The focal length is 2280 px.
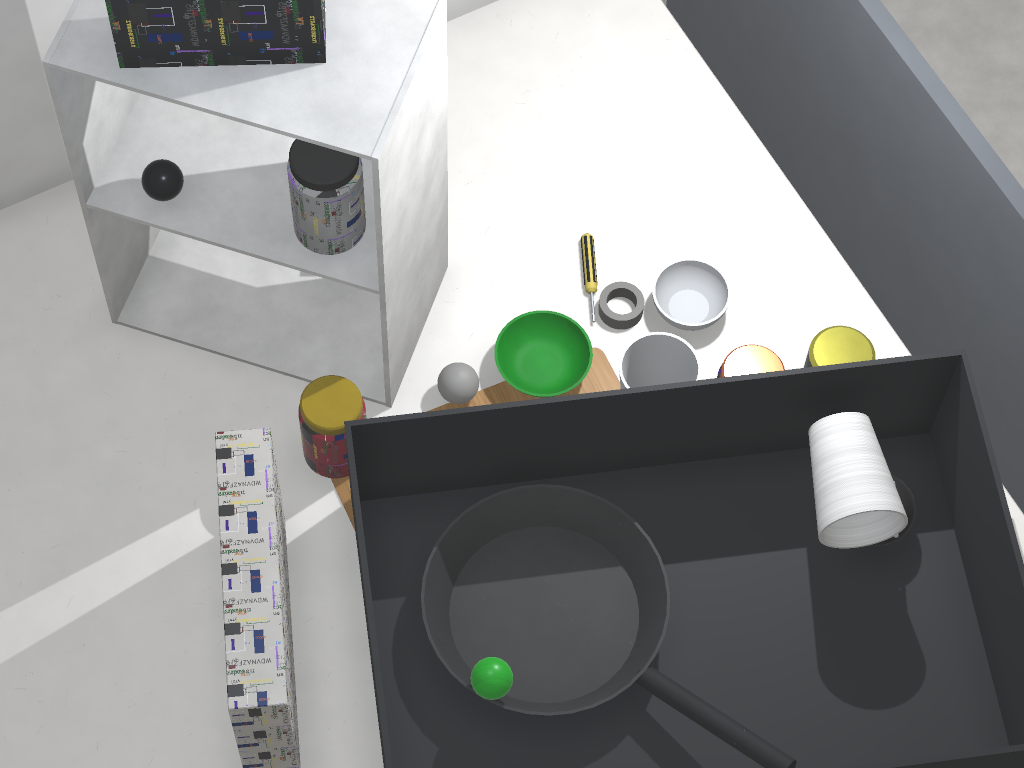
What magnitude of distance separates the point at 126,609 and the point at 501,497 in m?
0.38

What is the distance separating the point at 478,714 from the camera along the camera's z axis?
85.82 inches

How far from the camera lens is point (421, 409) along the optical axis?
2338 millimetres

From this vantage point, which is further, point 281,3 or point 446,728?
point 446,728

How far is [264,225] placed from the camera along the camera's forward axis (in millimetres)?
2165

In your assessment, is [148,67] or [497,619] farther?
[497,619]

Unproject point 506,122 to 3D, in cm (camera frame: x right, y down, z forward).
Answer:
(-0.6, -28.8, 250.8)

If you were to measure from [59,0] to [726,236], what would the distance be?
74.1cm

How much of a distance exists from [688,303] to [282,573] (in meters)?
0.56

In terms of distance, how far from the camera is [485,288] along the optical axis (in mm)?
2408

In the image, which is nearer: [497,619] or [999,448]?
[497,619]

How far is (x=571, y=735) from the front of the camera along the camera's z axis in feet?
7.13

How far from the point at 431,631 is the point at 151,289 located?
19.71 inches

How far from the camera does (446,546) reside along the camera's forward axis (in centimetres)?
222.2

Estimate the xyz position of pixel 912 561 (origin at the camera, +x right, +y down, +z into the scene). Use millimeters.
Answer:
(398, 176, 2265)

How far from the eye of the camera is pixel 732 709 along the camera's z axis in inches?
86.14

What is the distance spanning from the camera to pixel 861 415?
7.187 ft
